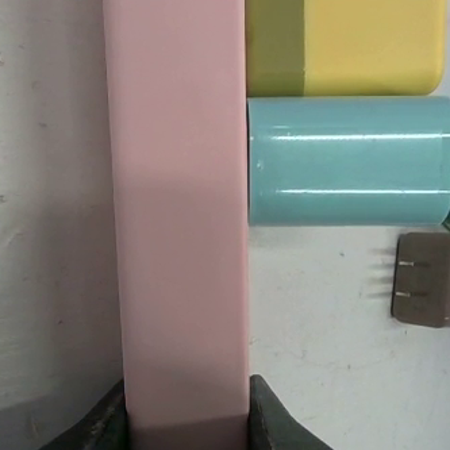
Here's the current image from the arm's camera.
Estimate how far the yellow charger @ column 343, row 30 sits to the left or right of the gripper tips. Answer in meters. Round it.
right: 0.03 meters

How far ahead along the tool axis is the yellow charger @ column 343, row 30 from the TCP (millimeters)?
35 millimeters

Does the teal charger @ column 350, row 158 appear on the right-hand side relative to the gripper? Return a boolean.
true

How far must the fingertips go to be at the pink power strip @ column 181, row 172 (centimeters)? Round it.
7 centimeters

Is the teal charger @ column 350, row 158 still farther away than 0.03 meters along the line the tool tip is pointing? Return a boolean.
false

